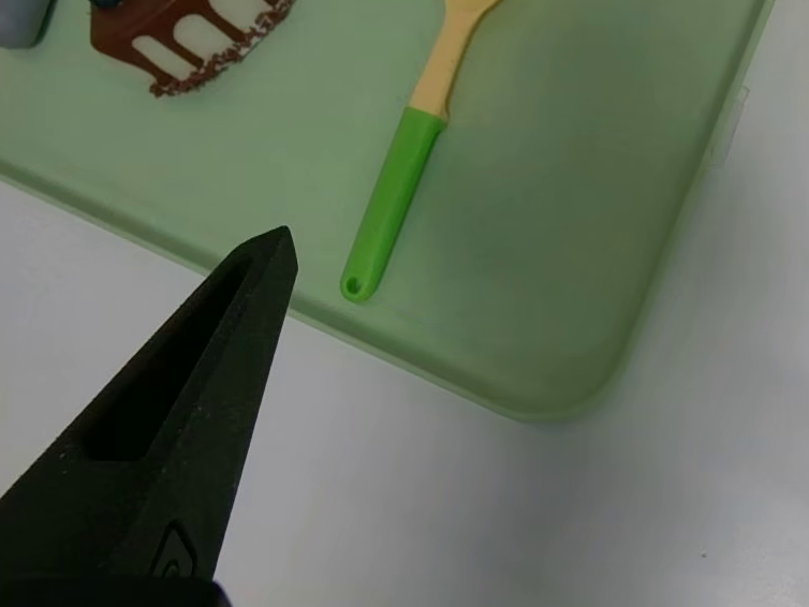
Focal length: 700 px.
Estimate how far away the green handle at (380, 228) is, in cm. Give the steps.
True size ≈ 7.7 cm
Edges: (352, 300), (426, 113)
Size in pixels = √((426 - 352)² + (300 - 113)²) = 201 px
Distance = focal length · true size / size in pixels = 700 · 7.7 / 201 = 26.8 cm
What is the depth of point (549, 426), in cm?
25.4
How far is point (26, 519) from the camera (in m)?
0.065
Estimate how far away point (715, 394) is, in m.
0.241
